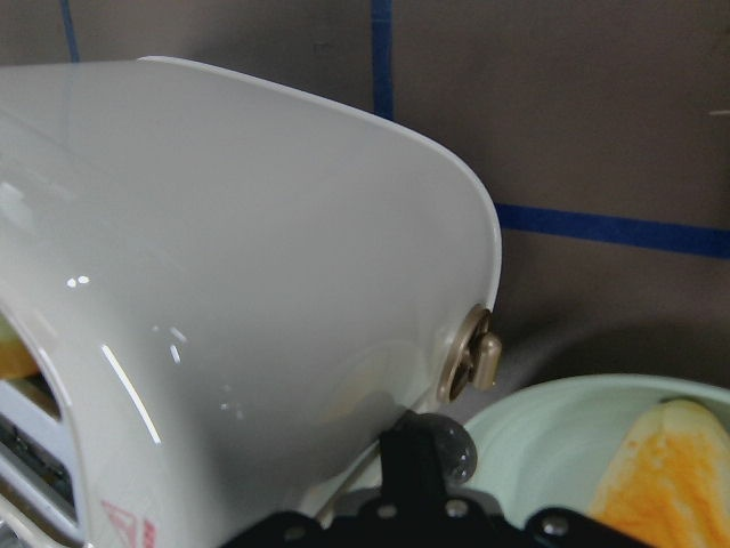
does the spot at pixel x=421, y=193 sit closer to the lens than the spot at pixel x=200, y=247 does
No
What's the additional depth of the spot at pixel x=99, y=105 compared with the spot at pixel x=88, y=163?
3.0 centimeters
Can you tell how far the spot at pixel x=391, y=289 is from the camera?
15.1 centimeters
Depth reading at the spot at pixel x=114, y=414?
10.2 centimeters
From the spot at pixel x=391, y=289, how far is the spot at pixel x=88, y=163?
8.5 centimeters
How far off is the spot at pixel x=545, y=530 from whoever took this picture?
10.4 centimeters
